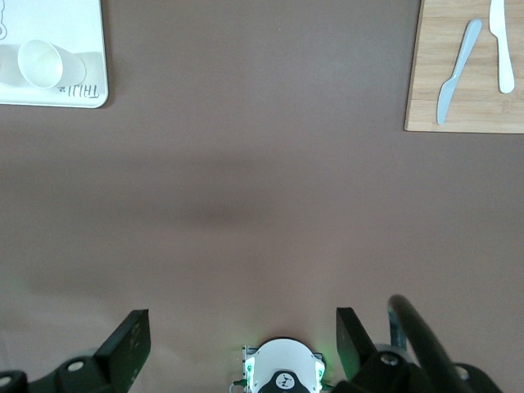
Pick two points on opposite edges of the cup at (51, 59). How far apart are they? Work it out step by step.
Real size ≈ 7.8 cm
Edges: (51, 44), (51, 87)
Size in the image = 87 − 44 = 43 px
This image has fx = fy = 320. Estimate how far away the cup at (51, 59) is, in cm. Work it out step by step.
Distance = focal length × real size ÷ size in the image = 320 × 7.8 ÷ 43 = 58.0 cm
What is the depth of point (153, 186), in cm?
65.7
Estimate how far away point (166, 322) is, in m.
0.750
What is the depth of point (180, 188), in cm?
65.4
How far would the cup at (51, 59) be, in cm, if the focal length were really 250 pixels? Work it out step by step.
Distance = focal length × real size ÷ size in the image = 250 × 7.8 ÷ 43 = 45.3 cm
